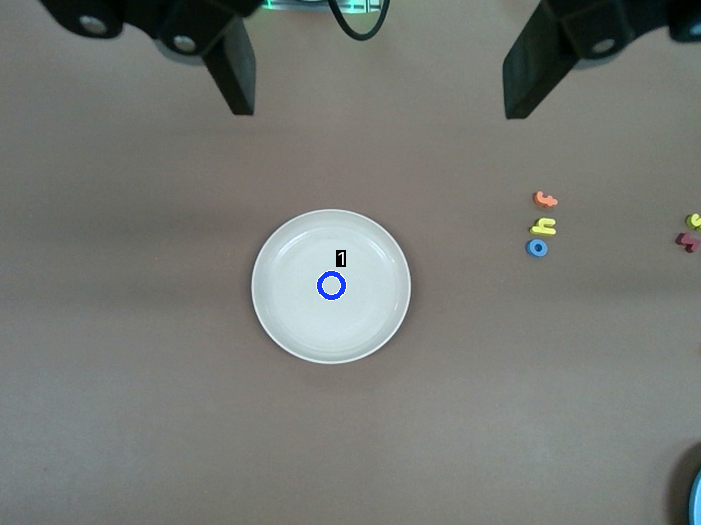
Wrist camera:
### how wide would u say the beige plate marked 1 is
200 millimetres.

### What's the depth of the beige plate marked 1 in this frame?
549 millimetres.

